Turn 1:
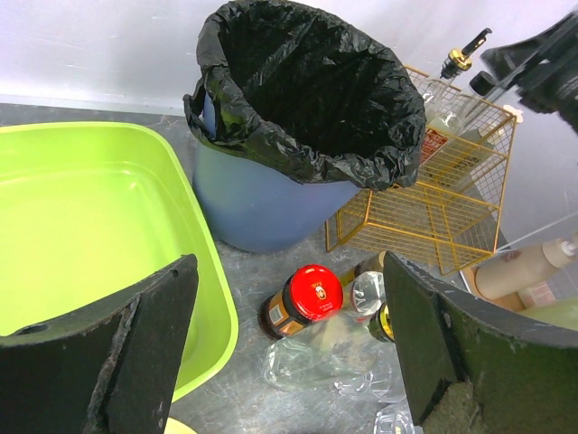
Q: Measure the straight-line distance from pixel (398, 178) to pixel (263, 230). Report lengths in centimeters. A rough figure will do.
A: 19
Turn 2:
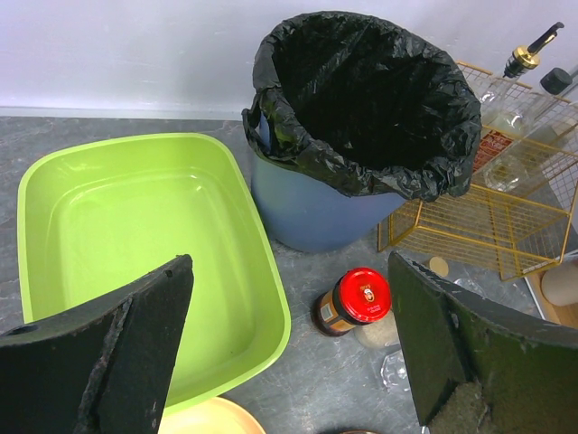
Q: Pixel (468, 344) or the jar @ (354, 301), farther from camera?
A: jar @ (354, 301)
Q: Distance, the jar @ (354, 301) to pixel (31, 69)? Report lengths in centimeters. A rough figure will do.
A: 58
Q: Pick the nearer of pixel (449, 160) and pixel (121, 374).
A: pixel (121, 374)
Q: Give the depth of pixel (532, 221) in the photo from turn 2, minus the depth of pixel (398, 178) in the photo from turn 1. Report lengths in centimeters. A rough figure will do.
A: 38
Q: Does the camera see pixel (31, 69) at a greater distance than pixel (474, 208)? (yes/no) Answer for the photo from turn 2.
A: No.
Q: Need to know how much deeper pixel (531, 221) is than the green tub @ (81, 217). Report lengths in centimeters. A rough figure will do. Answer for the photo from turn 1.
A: 35
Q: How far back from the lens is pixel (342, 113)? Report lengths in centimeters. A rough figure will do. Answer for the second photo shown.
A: 54
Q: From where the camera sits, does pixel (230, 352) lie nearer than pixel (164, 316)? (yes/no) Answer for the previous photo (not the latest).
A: No.
